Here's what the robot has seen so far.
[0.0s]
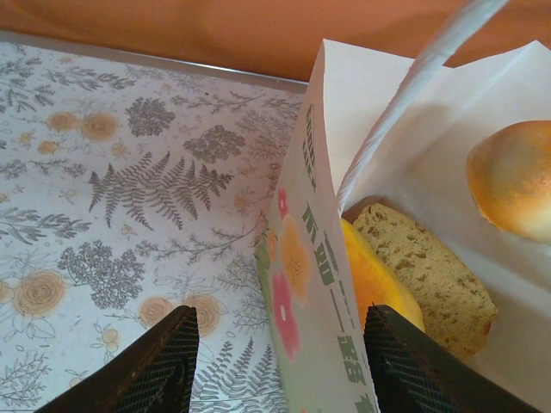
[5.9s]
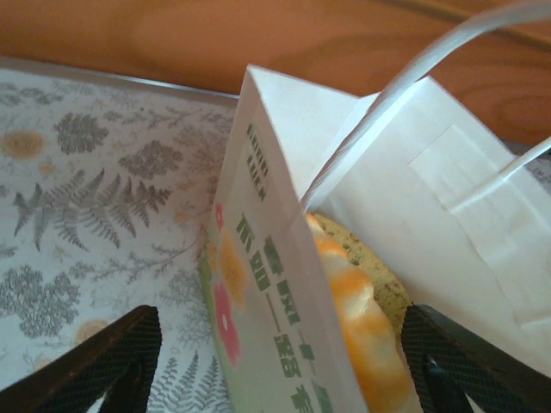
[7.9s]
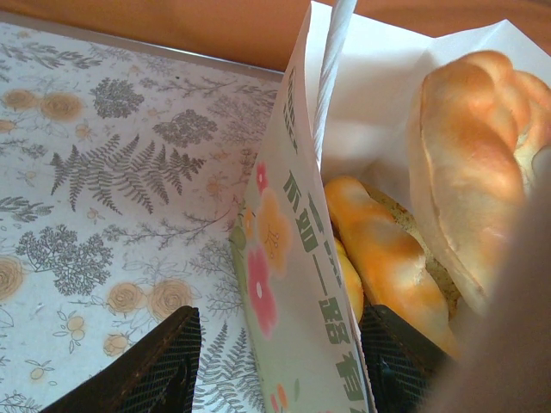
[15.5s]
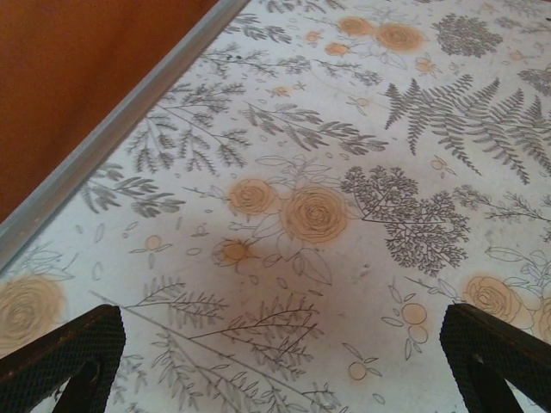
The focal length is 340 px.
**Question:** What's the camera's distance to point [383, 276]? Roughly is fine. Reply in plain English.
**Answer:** The depth of point [383, 276] is 19 cm.

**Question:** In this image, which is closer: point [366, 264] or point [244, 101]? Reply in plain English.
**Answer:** The nearer to the camera, of point [366, 264] and point [244, 101], is point [366, 264].

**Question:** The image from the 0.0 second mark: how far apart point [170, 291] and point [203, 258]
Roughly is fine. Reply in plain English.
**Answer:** The distance of point [170, 291] from point [203, 258] is about 5 cm.

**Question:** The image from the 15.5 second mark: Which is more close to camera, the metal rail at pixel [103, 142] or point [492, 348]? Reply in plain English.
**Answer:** From the camera's viewpoint, the closer of the metal rail at pixel [103, 142] and point [492, 348] is point [492, 348].

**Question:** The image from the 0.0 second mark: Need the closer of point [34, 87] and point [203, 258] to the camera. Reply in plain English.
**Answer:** Checking point [34, 87] against point [203, 258], the one with less depth is point [203, 258].

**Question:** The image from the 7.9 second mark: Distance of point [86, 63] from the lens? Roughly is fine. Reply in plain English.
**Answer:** Relative to the camera, point [86, 63] sits at a depth of 41 cm.

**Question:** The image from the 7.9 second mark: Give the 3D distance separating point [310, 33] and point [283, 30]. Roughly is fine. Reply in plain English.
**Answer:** The vector from point [310, 33] to point [283, 30] has a length of 38 cm.

